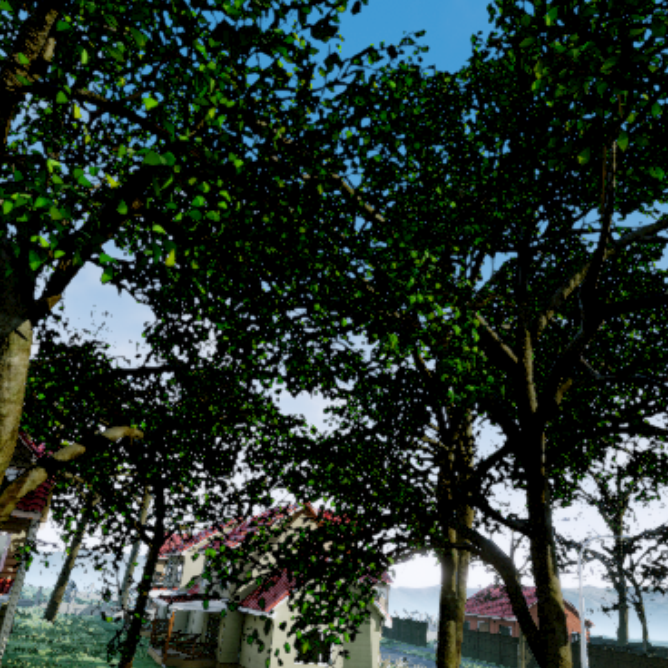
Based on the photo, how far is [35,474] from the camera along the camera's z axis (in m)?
8.44

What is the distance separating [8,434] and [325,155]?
5.90m

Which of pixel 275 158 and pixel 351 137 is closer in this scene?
pixel 351 137

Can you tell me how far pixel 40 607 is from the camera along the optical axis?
183 ft

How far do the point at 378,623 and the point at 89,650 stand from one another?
656 inches

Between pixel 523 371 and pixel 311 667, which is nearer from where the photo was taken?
pixel 523 371

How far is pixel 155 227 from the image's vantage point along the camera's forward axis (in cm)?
386

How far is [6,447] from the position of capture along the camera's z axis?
7.42 m

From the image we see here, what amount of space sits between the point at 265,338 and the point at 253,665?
86.0 ft

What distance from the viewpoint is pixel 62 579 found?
45.5 metres

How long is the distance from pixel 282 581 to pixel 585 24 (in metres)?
31.2

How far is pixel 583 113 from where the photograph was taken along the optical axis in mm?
5305

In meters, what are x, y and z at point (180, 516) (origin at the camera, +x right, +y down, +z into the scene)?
(-3.96, 4.76, 14.80)

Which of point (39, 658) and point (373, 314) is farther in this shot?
point (39, 658)

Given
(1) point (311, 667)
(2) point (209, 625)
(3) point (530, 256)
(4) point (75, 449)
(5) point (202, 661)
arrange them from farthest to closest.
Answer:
(2) point (209, 625) → (5) point (202, 661) → (1) point (311, 667) → (3) point (530, 256) → (4) point (75, 449)

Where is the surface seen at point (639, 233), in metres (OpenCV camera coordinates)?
(7.20, -2.33, 13.76)

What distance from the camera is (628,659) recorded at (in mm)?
41299

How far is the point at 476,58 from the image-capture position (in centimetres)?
1412

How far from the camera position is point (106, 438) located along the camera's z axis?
10.2 meters

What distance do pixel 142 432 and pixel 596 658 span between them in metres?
46.7

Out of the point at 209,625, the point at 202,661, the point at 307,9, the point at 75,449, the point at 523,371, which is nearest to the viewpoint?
the point at 307,9

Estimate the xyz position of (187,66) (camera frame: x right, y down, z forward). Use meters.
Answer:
(-1.86, -3.40, 7.67)

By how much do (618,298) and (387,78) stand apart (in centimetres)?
1188
